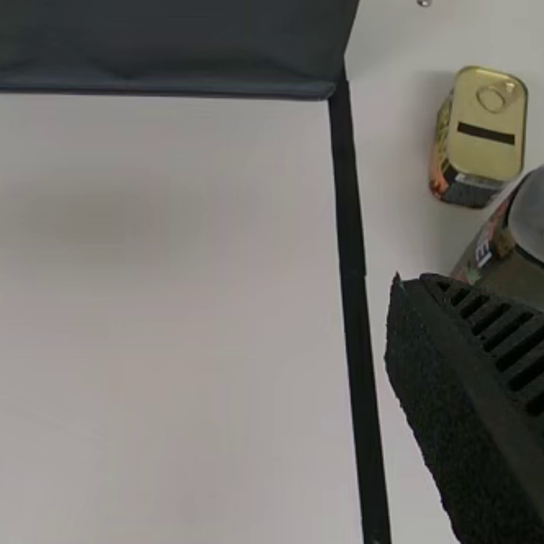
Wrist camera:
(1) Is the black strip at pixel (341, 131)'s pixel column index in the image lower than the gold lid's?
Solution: yes
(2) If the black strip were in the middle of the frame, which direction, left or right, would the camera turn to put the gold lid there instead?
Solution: right
